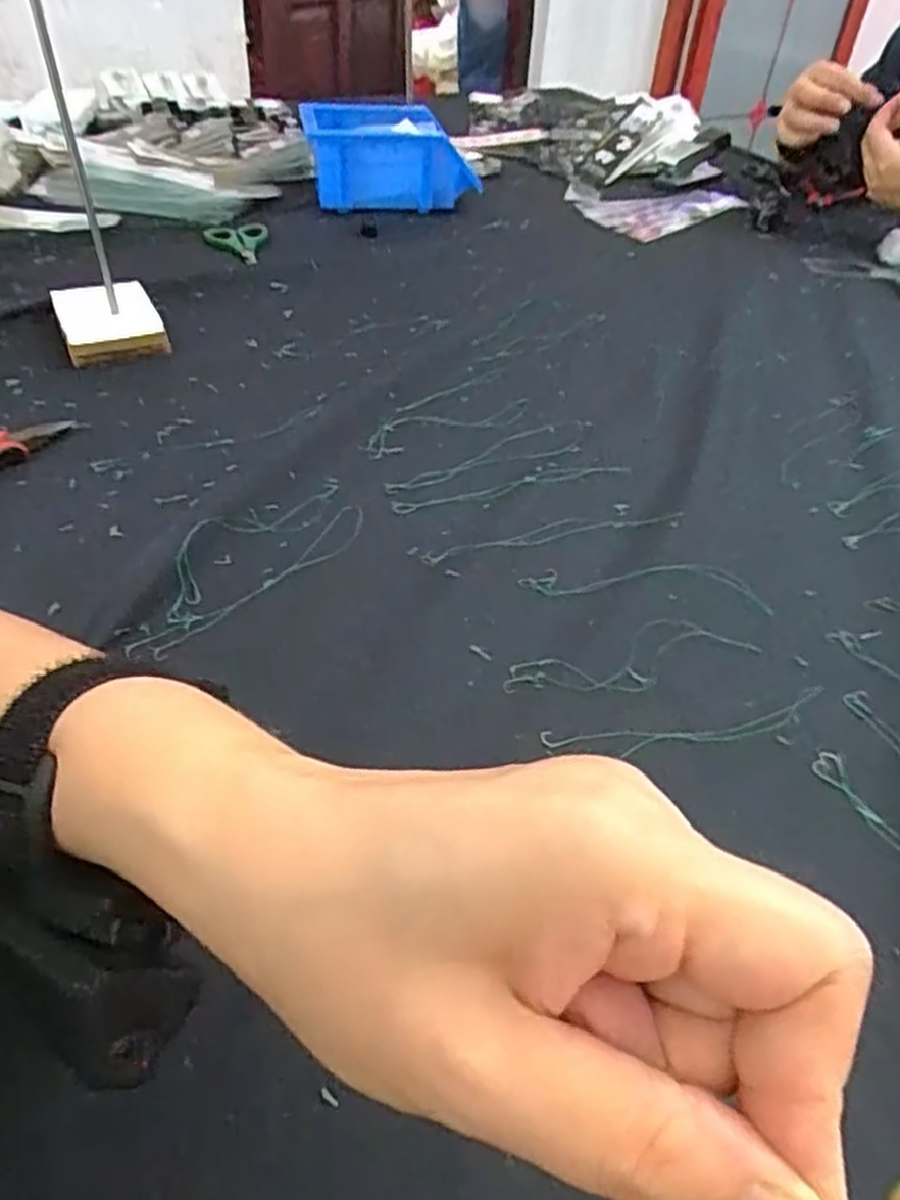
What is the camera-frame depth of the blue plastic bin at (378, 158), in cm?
86.3
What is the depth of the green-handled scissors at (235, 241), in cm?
75.4
